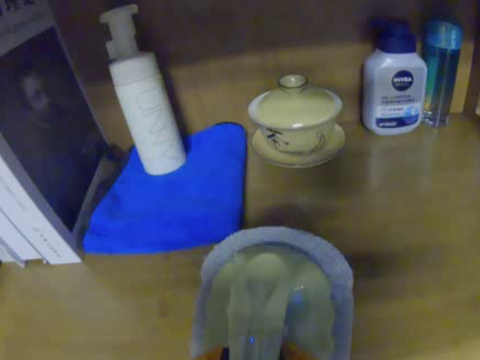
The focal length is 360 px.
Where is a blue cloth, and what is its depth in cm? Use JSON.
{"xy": [163, 211], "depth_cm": 29.0}
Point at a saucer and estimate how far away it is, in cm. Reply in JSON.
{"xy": [297, 161], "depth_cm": 32.7}
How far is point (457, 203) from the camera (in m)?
0.273
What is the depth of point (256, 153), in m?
0.361
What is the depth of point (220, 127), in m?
0.375
